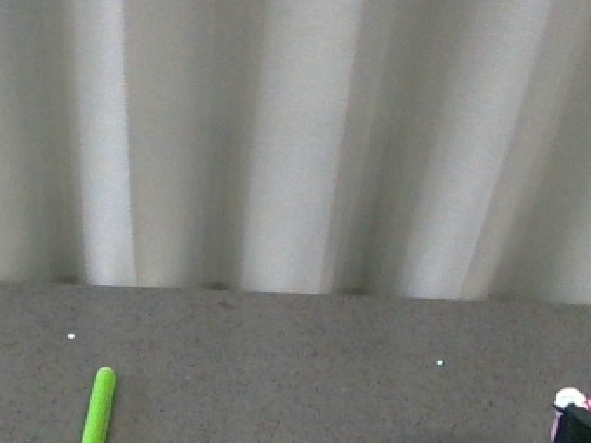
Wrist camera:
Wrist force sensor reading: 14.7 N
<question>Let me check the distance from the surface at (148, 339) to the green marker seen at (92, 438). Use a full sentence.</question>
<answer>Measured point to point, the surface at (148, 339) and the green marker seen at (92, 438) are 137 millimetres apart.</answer>
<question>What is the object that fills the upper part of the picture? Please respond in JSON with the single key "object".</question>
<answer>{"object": "curtain"}</answer>
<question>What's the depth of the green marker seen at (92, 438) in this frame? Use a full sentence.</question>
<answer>The estimated depth of the green marker seen at (92, 438) from the camera is 443 millimetres.</answer>
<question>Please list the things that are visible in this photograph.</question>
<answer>The photograph shows a pale curtain, a dark speckled surface, a green rod-like object, two tiny light specks, and a partly visible white, pink and black object.</answer>
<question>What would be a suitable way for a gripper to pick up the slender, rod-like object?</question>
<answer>The gripper should close gently across the narrow sides of the rod, keeping its jaws parallel to the rod's length.</answer>
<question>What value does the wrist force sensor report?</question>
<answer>The wrist force sensor reports 14.7 N.</answer>
